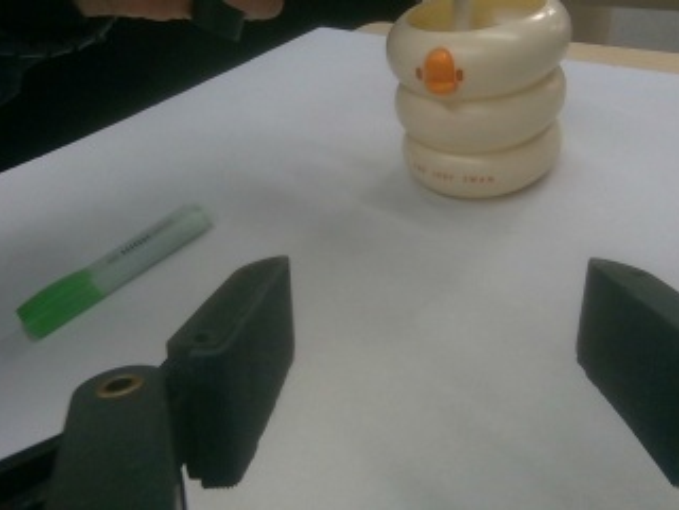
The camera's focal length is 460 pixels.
- How wide is the green highlighter at (85, 285) from the gripper's point of view? I need it in cm. Number only.
= 2.1
